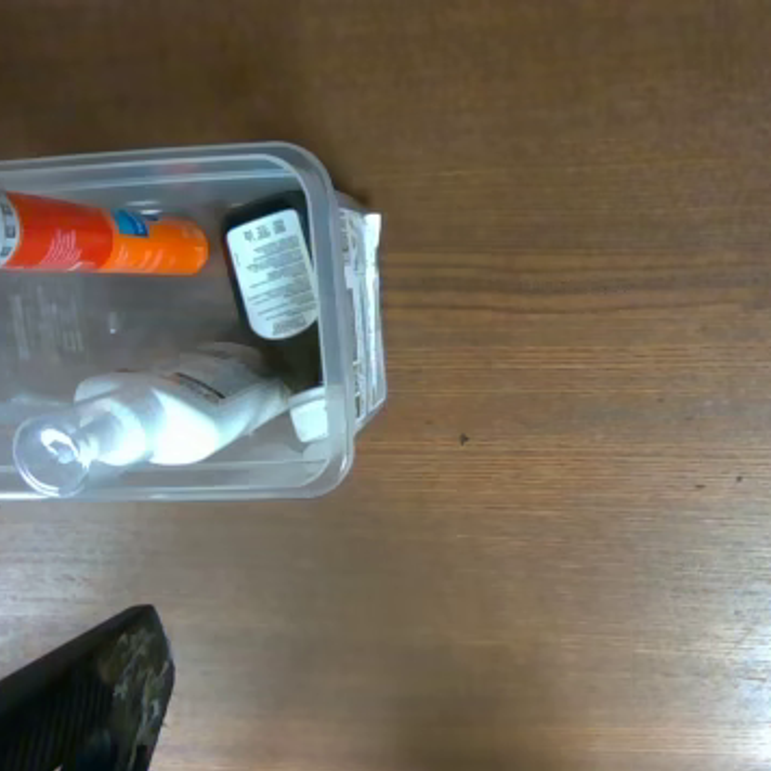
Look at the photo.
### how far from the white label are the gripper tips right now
About 25.4 cm straight-line.

